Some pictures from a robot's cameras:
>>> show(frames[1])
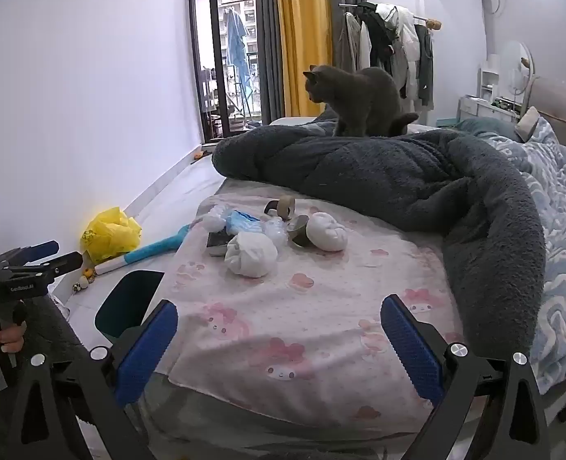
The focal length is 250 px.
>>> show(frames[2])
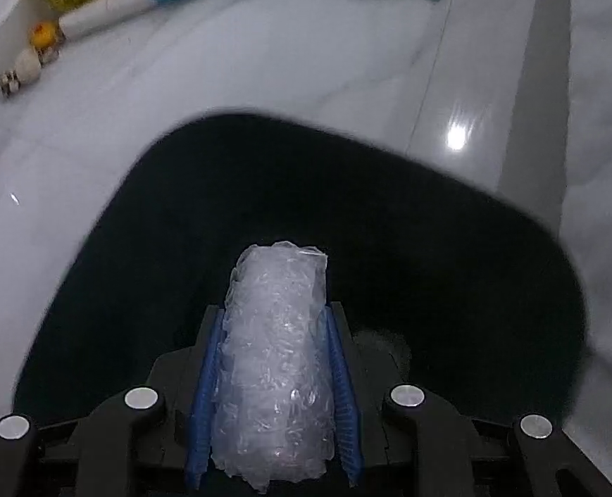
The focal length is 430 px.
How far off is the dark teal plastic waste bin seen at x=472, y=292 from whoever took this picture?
232 millimeters.
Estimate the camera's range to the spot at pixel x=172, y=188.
214 millimeters.
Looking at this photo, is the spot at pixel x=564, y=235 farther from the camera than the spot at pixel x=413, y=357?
No.
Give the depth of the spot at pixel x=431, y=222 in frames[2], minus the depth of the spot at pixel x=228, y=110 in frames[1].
-2233 millimeters.
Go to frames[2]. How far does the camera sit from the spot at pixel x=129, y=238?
207 millimeters.
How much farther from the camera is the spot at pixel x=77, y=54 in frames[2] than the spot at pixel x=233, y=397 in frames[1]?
363 millimeters.
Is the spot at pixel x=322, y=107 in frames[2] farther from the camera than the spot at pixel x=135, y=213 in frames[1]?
No.
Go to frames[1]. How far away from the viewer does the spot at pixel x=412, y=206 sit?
414 millimeters.
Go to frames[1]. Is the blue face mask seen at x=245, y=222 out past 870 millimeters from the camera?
No.
